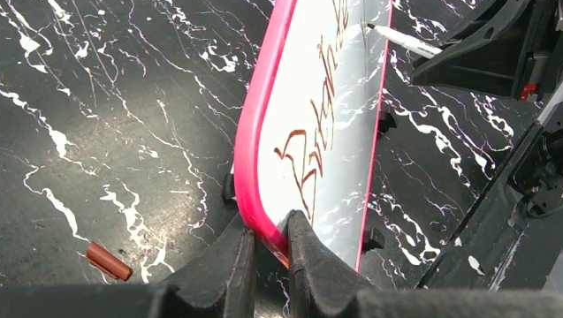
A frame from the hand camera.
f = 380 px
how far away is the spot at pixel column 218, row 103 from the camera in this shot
Approx. 41.1 centimeters.

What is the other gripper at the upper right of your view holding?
It is holding a white marker pen with its tip toward the board.

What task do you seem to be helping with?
Holding a whiteboard for writing

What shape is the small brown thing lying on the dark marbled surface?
A short cylinder

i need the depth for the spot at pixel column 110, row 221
Approx. 33.5 centimeters.

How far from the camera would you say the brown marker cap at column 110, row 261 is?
Approx. 31.2 centimeters.

